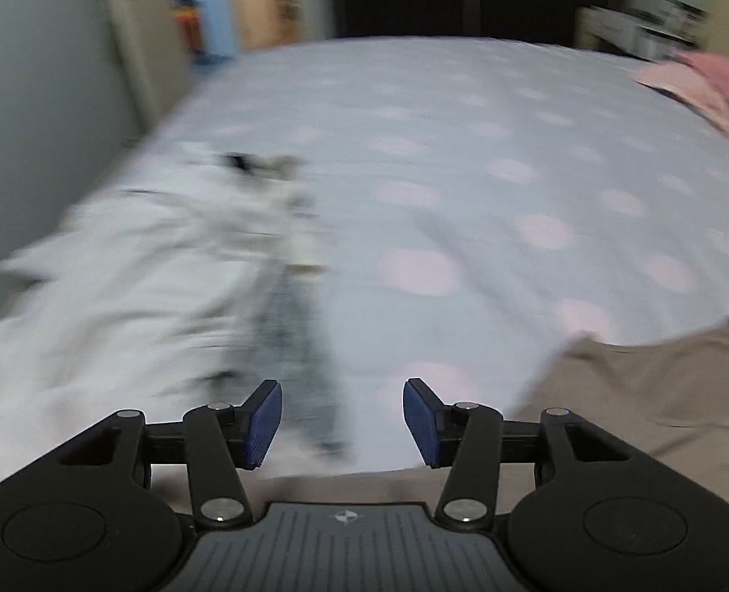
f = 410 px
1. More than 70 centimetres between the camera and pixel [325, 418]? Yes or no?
no
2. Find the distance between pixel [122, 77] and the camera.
~149.0 centimetres
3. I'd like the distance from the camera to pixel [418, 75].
~89.4 centimetres
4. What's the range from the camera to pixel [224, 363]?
~28.7 centimetres
